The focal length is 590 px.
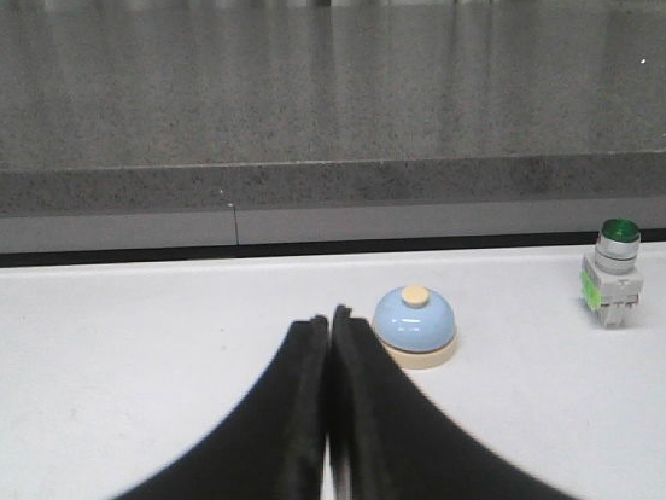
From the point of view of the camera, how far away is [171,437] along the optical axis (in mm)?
379

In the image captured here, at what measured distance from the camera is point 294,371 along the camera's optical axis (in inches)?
3.95

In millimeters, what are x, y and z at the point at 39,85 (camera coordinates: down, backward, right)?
(-186, -663, -332)

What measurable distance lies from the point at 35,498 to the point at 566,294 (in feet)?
1.317

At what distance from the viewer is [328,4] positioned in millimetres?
1012

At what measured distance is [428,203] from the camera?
0.525m

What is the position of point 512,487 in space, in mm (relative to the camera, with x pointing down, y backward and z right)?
(25, -65, 19)

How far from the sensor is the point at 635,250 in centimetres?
41.9

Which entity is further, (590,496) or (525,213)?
(525,213)

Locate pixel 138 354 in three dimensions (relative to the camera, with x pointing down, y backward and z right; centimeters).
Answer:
(7.6, -43.9, -14.3)

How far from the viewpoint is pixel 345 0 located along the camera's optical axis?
39.41 inches

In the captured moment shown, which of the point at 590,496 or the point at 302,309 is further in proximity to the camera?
the point at 302,309

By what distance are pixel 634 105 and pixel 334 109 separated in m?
0.289

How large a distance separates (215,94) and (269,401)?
58.1 centimetres

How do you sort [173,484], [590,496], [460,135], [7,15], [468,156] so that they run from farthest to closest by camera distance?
1. [7,15]
2. [460,135]
3. [468,156]
4. [590,496]
5. [173,484]

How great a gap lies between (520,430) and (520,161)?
218 millimetres

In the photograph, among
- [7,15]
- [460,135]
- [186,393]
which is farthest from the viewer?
[7,15]

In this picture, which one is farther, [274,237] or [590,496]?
[274,237]

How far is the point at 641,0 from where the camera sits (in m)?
0.994

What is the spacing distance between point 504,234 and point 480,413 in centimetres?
20.6

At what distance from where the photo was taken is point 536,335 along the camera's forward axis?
0.450 m

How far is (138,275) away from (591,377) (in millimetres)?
368

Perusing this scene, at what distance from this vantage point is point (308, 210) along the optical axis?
52.4cm
